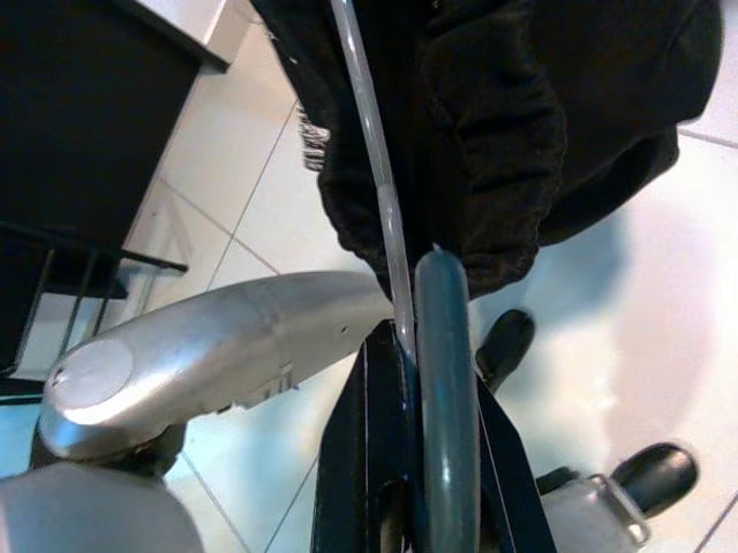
**Question:** From the camera, how far is pixel (332, 281)? (Unit: cm)
**Answer:** approx. 41.3 cm

**Question:** From the camera, how far is pixel (627, 424)? (Unit: cm)
**Answer:** approx. 63.0 cm

**Question:** From the camera, how far is pixel (400, 349)? (Unit: cm)
**Answer:** approx. 8.3 cm

**Question:** From the camera, how far is pixel (712, 361)? (Unit: cm)
**Answer:** approx. 58.7 cm

**Question:** From the camera, how far is pixel (160, 398)? (Unit: cm)
**Answer:** approx. 30.3 cm

**Question:** From the camera, how far is pixel (615, 255)? (Unit: cm)
**Answer:** approx. 66.7 cm

**Question:** how far away is pixel (263, 289) from the camera in this shot
(Unit: cm)
**Answer:** approx. 37.2 cm

